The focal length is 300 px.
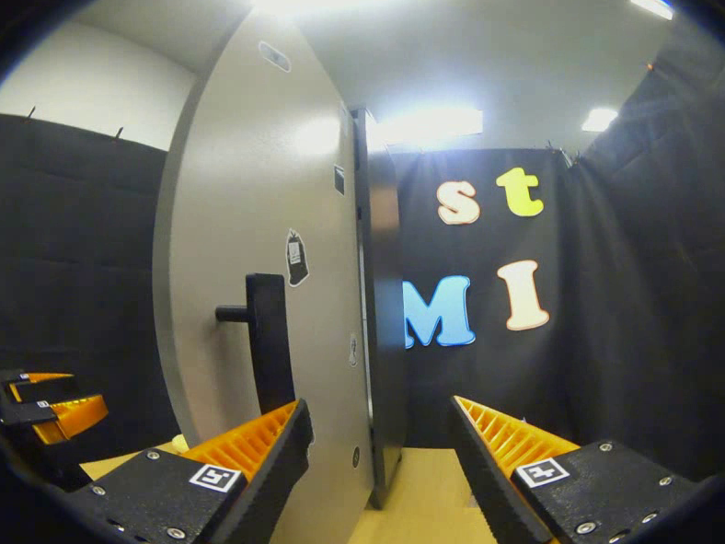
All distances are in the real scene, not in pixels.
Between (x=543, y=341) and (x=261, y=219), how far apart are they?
101.2 centimetres

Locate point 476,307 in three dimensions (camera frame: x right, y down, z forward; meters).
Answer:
(0.402, 0.145, 0.980)

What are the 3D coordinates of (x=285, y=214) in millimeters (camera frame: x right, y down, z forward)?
(-70, -58, 255)

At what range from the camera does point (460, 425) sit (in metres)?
0.118

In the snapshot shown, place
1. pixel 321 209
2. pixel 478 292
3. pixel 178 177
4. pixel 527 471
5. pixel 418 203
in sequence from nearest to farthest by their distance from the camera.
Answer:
pixel 527 471 < pixel 178 177 < pixel 321 209 < pixel 478 292 < pixel 418 203

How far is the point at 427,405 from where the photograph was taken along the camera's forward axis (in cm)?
88.9

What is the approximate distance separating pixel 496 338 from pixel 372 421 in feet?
2.127

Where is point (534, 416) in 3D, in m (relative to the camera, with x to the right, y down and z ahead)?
(0.594, 0.578, 0.782)

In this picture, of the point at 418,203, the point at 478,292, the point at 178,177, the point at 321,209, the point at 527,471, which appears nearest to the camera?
the point at 527,471

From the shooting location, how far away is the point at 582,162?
0.950 meters

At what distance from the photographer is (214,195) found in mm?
166

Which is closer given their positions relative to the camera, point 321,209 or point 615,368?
point 321,209

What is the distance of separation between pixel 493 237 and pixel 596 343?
620 mm

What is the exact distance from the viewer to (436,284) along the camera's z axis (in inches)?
41.69

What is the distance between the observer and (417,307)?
3.390 feet

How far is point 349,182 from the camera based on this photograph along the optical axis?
1.474ft

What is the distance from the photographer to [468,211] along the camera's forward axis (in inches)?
46.85

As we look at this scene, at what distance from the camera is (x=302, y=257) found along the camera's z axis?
0.283 m

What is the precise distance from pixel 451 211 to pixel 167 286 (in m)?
1.229

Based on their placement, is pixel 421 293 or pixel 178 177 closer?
pixel 178 177

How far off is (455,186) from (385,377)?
3.623ft

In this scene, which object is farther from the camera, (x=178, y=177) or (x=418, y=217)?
(x=418, y=217)

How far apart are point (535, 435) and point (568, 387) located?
3.386 ft
